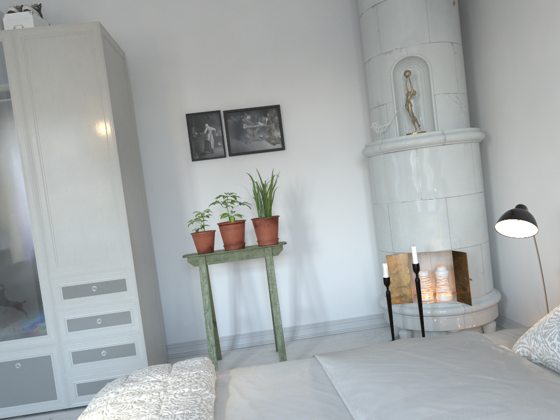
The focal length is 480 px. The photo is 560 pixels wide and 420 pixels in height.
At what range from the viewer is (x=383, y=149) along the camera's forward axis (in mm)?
2987

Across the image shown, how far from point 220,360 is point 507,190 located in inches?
86.2

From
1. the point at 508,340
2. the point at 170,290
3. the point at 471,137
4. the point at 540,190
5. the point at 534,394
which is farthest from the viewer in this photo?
the point at 170,290

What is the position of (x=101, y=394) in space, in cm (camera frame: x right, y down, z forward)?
(-54, 53, 147)

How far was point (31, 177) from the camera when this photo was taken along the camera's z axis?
273cm

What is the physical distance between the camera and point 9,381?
2775mm

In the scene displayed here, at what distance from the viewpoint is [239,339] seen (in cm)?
359

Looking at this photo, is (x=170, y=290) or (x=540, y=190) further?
(x=170, y=290)

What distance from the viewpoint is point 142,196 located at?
332 cm

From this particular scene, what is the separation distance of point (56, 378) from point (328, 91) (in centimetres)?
261

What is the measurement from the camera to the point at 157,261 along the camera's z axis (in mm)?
3542

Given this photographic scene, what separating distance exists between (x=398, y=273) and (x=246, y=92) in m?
1.68

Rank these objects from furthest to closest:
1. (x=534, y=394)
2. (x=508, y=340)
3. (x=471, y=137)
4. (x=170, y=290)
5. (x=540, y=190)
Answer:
(x=170, y=290) → (x=471, y=137) → (x=540, y=190) → (x=508, y=340) → (x=534, y=394)

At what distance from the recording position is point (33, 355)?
9.10 feet

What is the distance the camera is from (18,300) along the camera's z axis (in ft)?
16.6

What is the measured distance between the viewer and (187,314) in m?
3.58

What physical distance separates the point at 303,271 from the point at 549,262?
1.63 m

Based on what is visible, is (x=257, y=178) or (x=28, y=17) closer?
(x=28, y=17)

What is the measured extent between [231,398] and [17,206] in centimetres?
445

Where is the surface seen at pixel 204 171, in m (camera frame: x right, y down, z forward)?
(-0.55, -0.34, 3.54)

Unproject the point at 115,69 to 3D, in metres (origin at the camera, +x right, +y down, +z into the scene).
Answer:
(-1.02, -0.92, 3.00)

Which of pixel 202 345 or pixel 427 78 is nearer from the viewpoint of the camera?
pixel 427 78

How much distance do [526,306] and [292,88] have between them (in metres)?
2.15
